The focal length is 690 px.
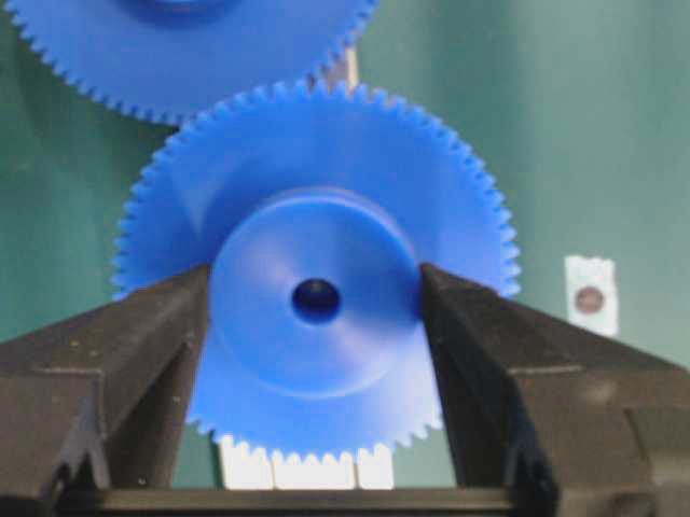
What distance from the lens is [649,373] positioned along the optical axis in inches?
3.68

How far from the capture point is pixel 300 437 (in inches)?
6.89

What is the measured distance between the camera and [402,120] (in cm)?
15.5

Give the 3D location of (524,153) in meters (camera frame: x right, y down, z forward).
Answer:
(0.064, -0.034, 0.230)

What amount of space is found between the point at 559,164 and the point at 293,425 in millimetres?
125

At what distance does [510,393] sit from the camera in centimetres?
9.6

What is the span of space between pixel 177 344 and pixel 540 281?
0.466 ft

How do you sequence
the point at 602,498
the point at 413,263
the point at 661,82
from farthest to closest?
the point at 661,82
the point at 413,263
the point at 602,498

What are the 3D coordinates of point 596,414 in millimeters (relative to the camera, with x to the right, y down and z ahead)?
(34, 21, 88)

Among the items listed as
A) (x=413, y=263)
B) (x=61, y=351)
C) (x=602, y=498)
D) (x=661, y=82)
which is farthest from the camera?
(x=661, y=82)

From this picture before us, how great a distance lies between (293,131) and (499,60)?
0.335 feet

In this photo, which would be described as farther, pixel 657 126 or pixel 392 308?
pixel 657 126

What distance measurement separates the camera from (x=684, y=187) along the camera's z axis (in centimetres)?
22.5

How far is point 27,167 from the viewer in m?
0.24

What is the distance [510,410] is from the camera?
0.10 meters

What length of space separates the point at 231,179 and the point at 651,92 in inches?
5.77

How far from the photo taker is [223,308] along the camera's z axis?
0.510 ft

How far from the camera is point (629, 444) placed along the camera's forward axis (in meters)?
0.08

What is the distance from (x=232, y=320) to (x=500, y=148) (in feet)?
0.40

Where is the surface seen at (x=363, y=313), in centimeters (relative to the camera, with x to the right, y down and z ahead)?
(0.7, 1.4, 15.5)

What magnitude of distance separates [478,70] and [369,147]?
0.09 metres

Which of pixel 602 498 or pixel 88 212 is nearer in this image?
pixel 602 498

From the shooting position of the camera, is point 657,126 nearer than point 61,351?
No
